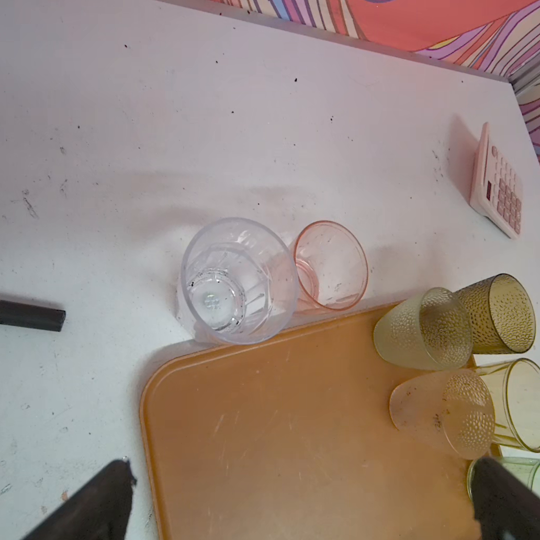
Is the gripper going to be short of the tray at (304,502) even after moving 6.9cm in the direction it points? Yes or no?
yes
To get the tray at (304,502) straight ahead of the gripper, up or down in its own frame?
down
